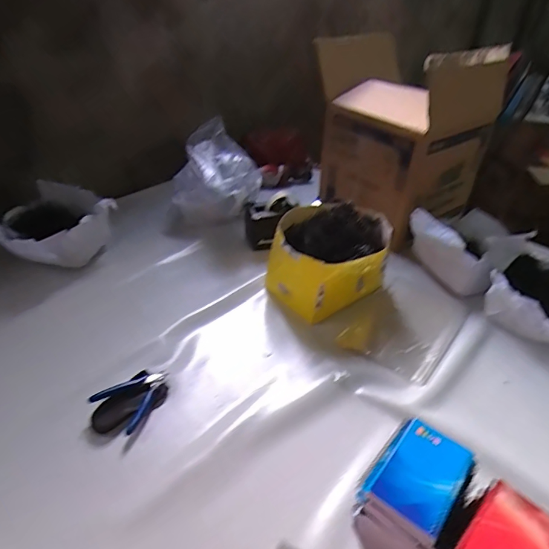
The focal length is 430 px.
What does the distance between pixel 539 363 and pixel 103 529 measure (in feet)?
2.466

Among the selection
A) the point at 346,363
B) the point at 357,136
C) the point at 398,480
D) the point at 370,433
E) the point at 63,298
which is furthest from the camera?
the point at 357,136

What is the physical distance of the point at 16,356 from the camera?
853 mm

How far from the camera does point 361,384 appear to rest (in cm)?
71.6

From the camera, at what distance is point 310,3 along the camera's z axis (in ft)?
4.715

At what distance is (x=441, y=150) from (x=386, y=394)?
21.26 inches

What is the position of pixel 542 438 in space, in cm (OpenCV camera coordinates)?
(41.3, 25.3, 66.7)

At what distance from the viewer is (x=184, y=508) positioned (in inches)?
21.26

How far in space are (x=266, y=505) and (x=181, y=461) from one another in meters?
0.131

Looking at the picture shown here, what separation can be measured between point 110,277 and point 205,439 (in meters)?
0.466

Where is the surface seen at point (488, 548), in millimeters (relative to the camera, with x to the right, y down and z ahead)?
(232, 297, 468)

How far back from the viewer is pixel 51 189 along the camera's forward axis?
0.955m

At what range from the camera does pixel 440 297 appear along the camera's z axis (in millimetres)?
914

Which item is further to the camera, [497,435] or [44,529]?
[497,435]

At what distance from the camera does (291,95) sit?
1472 mm

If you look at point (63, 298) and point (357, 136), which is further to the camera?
point (357, 136)

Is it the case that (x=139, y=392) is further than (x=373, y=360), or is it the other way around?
(x=373, y=360)

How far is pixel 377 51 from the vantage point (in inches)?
41.45

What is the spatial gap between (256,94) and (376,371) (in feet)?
3.455

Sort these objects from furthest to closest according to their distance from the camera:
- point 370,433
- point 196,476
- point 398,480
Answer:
point 370,433 > point 196,476 > point 398,480

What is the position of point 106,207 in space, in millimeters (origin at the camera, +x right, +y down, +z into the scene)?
(-363, -145, 930)

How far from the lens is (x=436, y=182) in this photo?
98.7 cm

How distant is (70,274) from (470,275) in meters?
0.822
